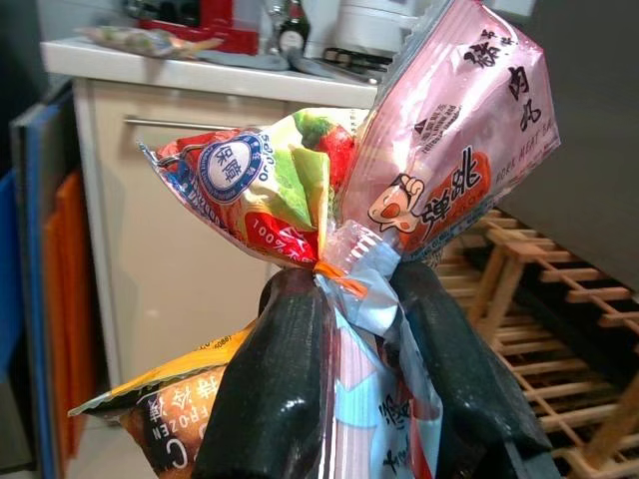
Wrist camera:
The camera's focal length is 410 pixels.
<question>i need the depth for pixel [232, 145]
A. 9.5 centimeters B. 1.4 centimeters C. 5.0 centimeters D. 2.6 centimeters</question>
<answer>A.</answer>
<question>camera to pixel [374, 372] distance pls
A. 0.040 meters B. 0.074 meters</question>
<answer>B.</answer>
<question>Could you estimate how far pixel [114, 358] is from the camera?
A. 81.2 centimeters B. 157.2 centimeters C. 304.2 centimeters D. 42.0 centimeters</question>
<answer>A.</answer>
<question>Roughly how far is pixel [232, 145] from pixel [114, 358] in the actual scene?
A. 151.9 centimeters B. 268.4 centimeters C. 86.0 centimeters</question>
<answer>C.</answer>
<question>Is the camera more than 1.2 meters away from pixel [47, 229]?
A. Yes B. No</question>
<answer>B.</answer>
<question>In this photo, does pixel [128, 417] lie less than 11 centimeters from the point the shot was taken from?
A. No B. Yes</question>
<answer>B.</answer>
